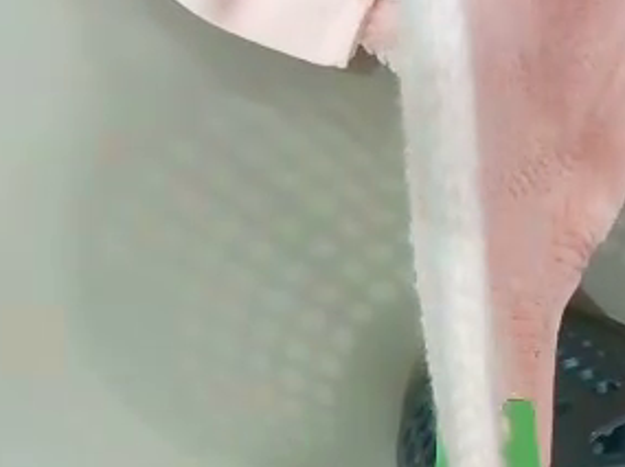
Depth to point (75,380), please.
0.491 metres
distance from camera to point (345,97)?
0.465 metres
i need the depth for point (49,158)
0.459 metres
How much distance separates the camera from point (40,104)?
0.451 metres
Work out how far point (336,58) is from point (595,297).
0.244 metres
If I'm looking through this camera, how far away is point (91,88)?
0.452 metres
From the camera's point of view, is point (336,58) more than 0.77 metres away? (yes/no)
no
